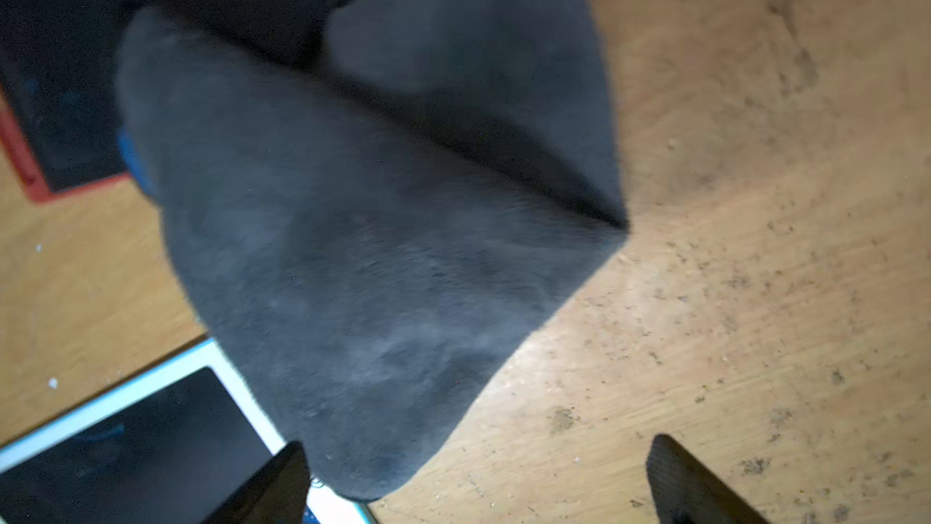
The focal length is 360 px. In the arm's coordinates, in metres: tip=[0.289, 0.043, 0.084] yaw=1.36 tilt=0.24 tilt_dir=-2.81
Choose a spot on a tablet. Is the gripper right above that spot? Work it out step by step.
Tablet: pixel (86, 499)
Spot straight below the gripper: (483, 350)
Error right in the picture ≈ -0.255 m
Error up in the picture ≈ -0.130 m
Picture right, in the arm's axes = (cos(yaw), sin(yaw)) = (cos(1.36), sin(1.36)) = (0.209, 0.978)
Picture up, in the arm's axes = (-sin(yaw), cos(yaw)) = (-0.978, 0.209)
Move = error right × picture right + error up × picture up = -0.255 × (0.209, 0.978) + (-0.130) × (-0.978, 0.209) = (0.074, -0.277) m
New position = tip + move = (0.289, 0.043) + (0.074, -0.277) = (0.363, -0.234) m
Distance to move = √(0.074² + (-0.277)²) = 0.287 m
Lined up (within 0.02 m)? 0.287 ≥ 0.02, so no
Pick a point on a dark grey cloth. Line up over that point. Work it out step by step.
Dark grey cloth: pixel (472, 171)
Spot straight below the gripper: (483, 350)
Error right in the picture ≈ -0.005 m
Error up in the picture ≈ 0.067 m
Picture right, in the arm's axes = (cos(yaw), sin(yaw)) = (cos(1.36), sin(1.36)) = (0.209, 0.978)
Picture up, in the arm's axes = (-sin(yaw), cos(yaw)) = (-0.978, 0.209)
Move = error right × picture right + error up × picture up = -0.005 × (0.209, 0.978) + 0.067 × (-0.978, 0.209) = (-0.067, 0.009) m
New position = tip + move = (0.289, 0.043) + (-0.067, 0.009) = (0.222, 0.052) m
Distance to move = √((-0.067)² + 0.009²) = 0.068 m
Lined up before the move (within 0.02 m)? 0.068 ≥ 0.02, so no
